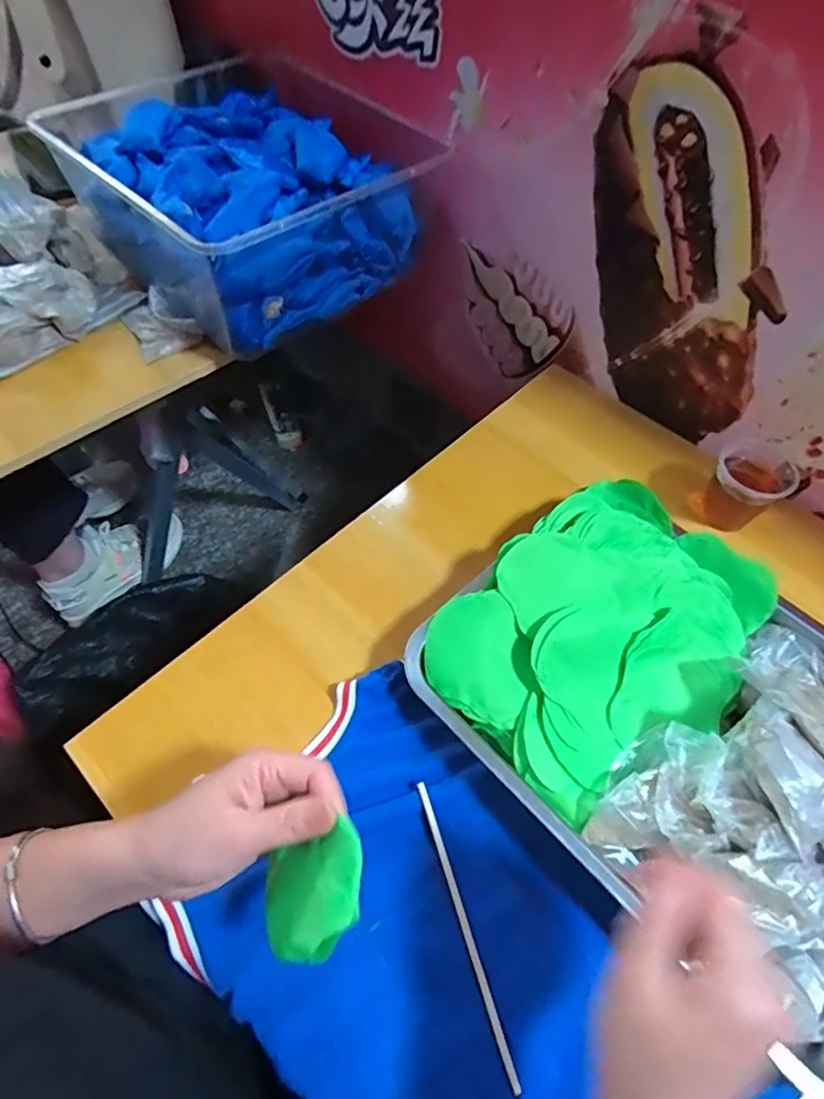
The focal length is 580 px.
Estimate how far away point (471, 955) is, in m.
0.349
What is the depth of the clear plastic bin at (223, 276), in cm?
64.3
